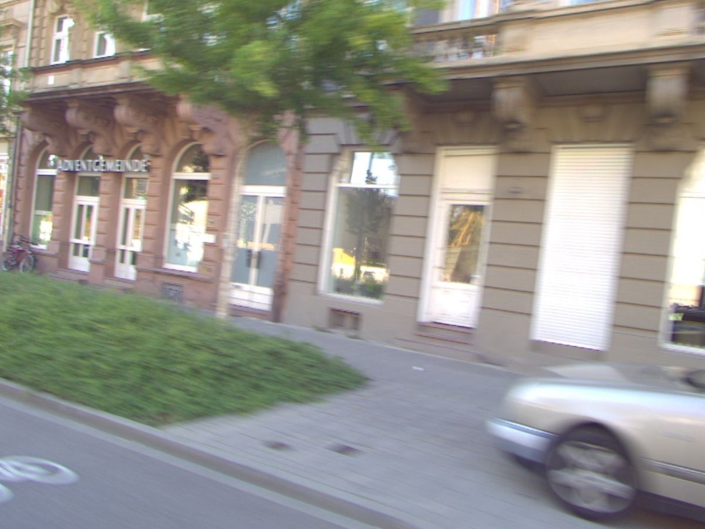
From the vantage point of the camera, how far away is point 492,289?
1047 cm

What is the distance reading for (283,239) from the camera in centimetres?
1294

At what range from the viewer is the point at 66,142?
17764 mm

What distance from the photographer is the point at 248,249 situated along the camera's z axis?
46.2 ft

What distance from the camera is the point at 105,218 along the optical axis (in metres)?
16.6

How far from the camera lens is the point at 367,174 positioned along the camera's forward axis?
1454 centimetres

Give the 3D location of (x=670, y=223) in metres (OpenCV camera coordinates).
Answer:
(4.91, -0.61, 9.00)

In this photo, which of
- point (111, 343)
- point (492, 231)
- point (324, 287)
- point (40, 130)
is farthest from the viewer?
point (40, 130)

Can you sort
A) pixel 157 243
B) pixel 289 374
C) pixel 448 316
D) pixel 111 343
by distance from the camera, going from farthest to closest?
1. pixel 157 243
2. pixel 448 316
3. pixel 289 374
4. pixel 111 343

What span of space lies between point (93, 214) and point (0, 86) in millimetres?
4845

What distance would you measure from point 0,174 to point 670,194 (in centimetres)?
2086

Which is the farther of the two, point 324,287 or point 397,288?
point 324,287

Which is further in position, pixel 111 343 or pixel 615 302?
pixel 615 302

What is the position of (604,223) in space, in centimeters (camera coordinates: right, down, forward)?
(425, -66, 981)

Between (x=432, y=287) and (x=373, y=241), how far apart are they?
3.85m

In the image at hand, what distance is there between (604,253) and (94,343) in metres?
7.96

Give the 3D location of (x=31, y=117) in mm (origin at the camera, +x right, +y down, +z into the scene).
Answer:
(-9272, -4078, 16890)

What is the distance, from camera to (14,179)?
751 inches

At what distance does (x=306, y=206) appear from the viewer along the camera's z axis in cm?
1283

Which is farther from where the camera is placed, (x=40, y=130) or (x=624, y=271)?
(x=40, y=130)

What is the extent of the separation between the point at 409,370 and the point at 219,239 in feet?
23.2

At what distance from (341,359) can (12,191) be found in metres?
15.9

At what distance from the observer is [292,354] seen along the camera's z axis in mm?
6904
